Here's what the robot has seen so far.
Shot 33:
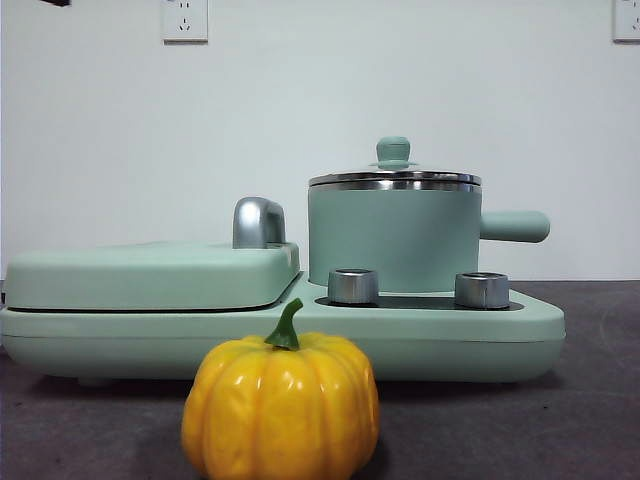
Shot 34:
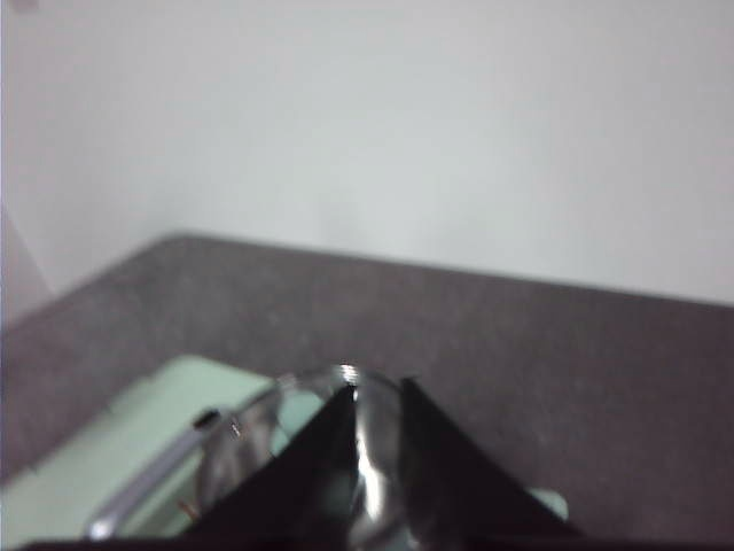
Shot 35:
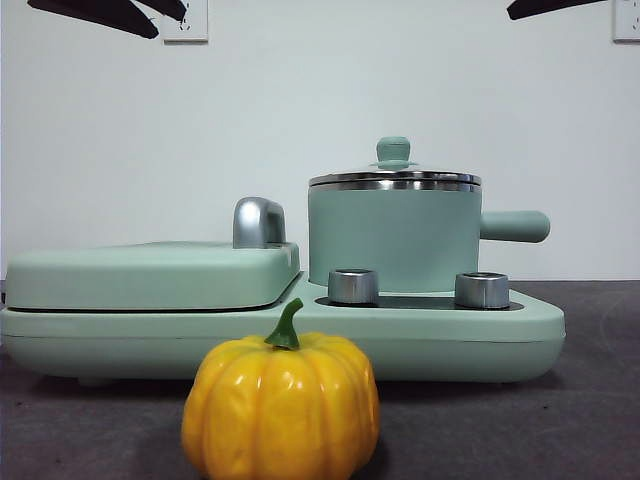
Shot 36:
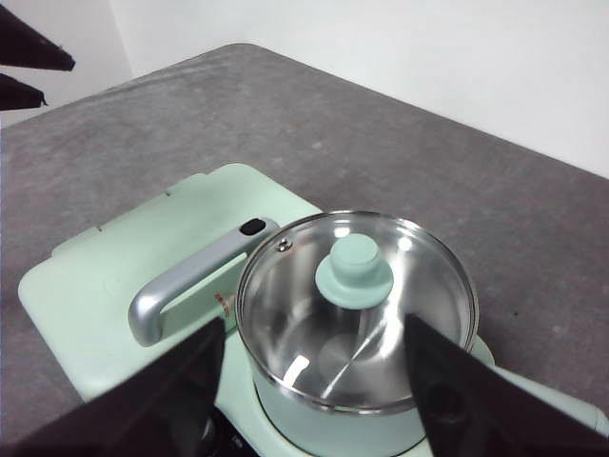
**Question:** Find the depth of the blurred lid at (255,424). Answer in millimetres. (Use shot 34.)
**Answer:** It's 396 mm away.

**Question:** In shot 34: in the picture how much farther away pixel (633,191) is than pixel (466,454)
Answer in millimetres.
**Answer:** Approximately 541 mm.

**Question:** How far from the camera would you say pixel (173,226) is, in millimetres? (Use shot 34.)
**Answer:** Approximately 1072 mm.

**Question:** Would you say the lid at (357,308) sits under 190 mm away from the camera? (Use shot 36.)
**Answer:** no

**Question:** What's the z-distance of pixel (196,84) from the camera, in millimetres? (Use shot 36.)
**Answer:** About 848 mm from the camera.

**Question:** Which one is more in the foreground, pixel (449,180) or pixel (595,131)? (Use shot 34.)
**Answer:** Pixel (595,131), I think.

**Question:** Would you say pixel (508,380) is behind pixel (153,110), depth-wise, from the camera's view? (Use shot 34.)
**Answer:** no

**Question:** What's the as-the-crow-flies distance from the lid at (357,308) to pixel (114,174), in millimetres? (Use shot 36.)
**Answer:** That's roughly 509 mm.

